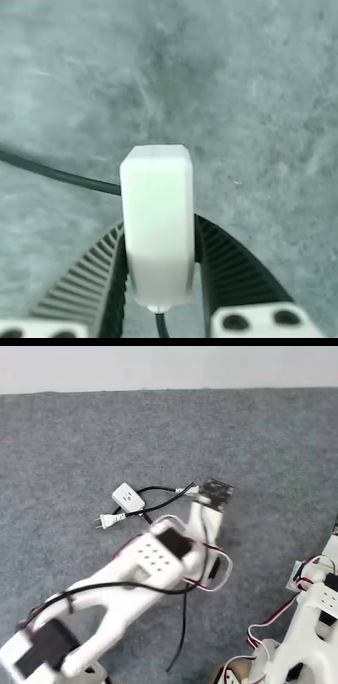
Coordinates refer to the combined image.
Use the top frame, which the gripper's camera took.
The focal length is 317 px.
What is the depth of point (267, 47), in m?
0.174
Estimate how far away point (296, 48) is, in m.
0.176
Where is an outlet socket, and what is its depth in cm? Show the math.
Position in the image: (157, 190)
Opposite edges: (123, 229), (193, 228)
Size in the image = √((193 - 123)² + (229 - 228)²) = 70 px
True size ≈ 2.2 cm
Depth = focal length × true size / size in the image = 317 × 2.2 / 70 = 10.0 cm
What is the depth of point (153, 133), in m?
0.171
